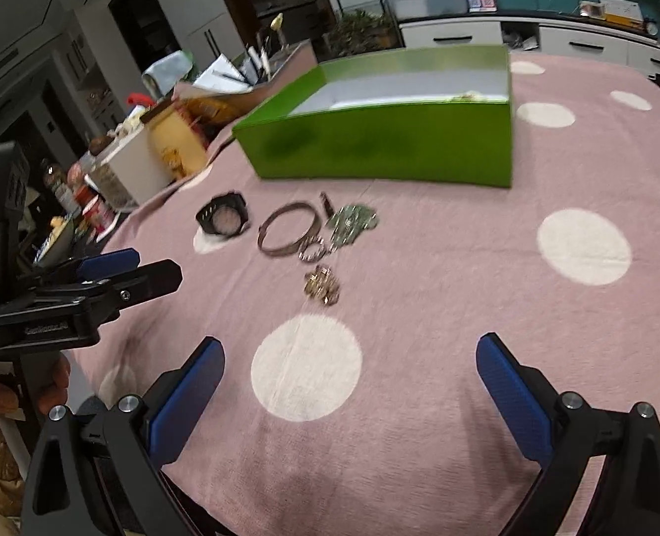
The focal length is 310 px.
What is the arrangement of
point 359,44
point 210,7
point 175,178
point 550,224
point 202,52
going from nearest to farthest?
point 550,224 → point 175,178 → point 359,44 → point 210,7 → point 202,52

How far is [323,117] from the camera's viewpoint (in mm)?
231

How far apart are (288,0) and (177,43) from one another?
5.599 feet

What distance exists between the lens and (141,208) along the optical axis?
0.403 metres

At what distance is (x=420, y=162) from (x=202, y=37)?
3.091 meters

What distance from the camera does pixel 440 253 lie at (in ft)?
0.626

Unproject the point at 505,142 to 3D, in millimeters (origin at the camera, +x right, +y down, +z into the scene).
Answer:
(121, -86, 173)

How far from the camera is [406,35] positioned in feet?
4.490

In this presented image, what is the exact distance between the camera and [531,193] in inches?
7.52

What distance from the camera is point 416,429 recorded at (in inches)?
5.09

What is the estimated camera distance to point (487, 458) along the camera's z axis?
10.6cm

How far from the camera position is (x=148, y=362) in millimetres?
220

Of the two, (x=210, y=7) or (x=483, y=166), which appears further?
(x=210, y=7)

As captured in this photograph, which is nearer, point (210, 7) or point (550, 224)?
point (550, 224)

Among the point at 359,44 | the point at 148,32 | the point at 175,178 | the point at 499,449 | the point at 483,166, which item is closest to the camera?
the point at 499,449

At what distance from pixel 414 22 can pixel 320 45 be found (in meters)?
2.366

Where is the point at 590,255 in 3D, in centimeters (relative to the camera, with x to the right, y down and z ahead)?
(16.5, -0.5, 14.2)

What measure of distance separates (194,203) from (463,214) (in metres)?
0.332

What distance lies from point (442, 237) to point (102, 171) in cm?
54.9

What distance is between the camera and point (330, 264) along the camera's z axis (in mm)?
220

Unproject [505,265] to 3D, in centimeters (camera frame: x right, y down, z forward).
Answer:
(10.7, 0.0, 16.6)

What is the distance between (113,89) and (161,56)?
0.902 m
